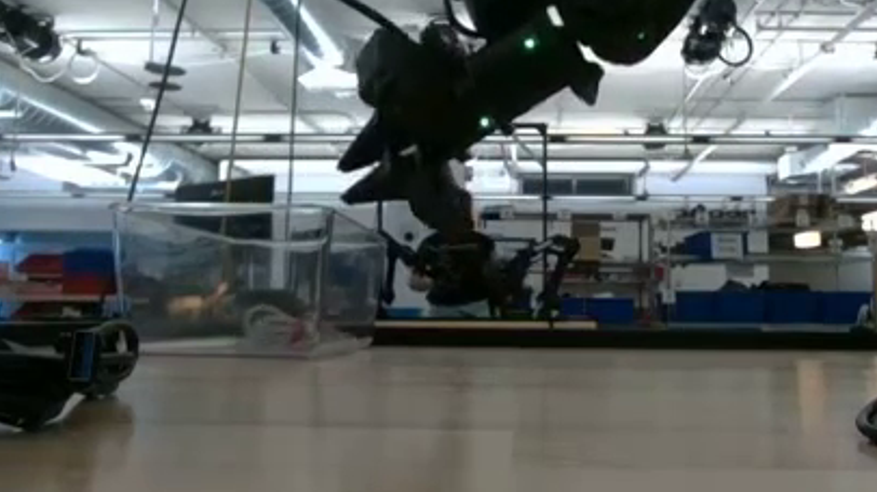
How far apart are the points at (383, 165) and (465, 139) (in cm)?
6.5
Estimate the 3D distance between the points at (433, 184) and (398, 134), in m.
0.11
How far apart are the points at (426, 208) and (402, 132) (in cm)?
12.5
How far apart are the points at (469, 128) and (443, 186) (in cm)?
5.7
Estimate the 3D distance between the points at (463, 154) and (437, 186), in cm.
7.2
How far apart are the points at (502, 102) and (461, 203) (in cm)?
7.8
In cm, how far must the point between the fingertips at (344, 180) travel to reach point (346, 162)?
1.7
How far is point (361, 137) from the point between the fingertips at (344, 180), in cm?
3.8
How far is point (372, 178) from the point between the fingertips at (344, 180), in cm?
4.8
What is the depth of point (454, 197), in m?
0.49
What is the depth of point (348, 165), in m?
0.58
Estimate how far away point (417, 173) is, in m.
0.48
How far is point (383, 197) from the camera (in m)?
0.56
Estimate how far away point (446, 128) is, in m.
0.51
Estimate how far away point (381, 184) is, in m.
0.54
